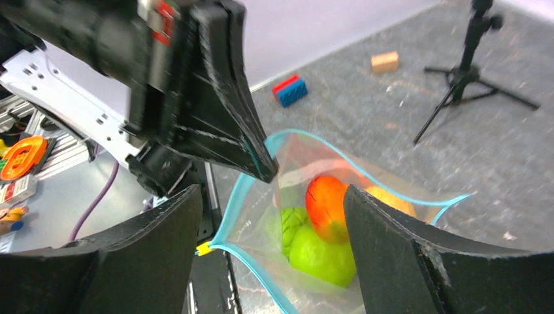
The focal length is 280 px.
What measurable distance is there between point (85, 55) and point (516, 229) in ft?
1.552

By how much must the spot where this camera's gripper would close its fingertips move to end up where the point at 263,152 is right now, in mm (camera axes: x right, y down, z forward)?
(-7, -20, 52)

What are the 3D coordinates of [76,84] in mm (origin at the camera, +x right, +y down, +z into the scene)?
(-277, -103, 388)

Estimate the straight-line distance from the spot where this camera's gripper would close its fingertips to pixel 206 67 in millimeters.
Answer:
79

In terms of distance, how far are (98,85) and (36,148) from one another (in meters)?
0.302

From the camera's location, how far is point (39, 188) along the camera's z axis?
2.264 ft

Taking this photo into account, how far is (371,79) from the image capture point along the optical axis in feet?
1.896

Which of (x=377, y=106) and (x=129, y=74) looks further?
(x=377, y=106)

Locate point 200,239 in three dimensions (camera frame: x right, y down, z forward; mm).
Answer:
(-123, 134, 464)

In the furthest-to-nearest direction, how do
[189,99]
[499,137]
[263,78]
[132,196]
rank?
1. [263,78]
2. [132,196]
3. [499,137]
4. [189,99]

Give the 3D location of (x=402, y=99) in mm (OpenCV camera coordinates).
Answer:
(235, -108, 522)

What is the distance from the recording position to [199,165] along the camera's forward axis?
0.557 m

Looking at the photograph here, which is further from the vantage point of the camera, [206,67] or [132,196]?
[132,196]

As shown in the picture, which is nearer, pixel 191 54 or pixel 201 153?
pixel 191 54

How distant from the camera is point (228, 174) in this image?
540 millimetres

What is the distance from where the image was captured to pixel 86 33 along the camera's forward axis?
6.44 inches

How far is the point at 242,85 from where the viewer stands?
0.191 m

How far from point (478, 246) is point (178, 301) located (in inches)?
4.10

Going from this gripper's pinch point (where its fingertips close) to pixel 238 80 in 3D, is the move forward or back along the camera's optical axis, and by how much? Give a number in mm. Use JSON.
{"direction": "forward", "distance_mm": 39}

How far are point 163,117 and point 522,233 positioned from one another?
1.384 feet

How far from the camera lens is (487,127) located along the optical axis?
1.438 ft

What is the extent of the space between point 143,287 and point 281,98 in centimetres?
53.5

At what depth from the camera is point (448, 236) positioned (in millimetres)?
80

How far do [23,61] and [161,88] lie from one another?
13.42 inches

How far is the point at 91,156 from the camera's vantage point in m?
0.700

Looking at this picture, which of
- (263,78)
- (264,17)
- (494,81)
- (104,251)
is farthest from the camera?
(263,78)

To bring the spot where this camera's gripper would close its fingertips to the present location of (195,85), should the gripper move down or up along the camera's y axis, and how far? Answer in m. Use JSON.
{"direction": "up", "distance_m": 0.062}
